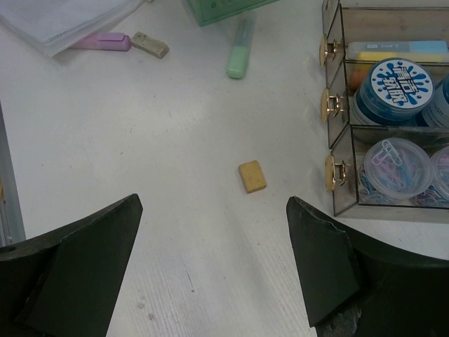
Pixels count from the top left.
Tap the small tan eraser at (252, 175) on its left side, camera view. Does the small tan eraser at (252, 175) end up closer or farther, relative to the grey eraser at (151, 43)?
=> farther
If this image were spun half a turn, would the gripper appear left of the grey eraser at (151, 43)?
=> yes
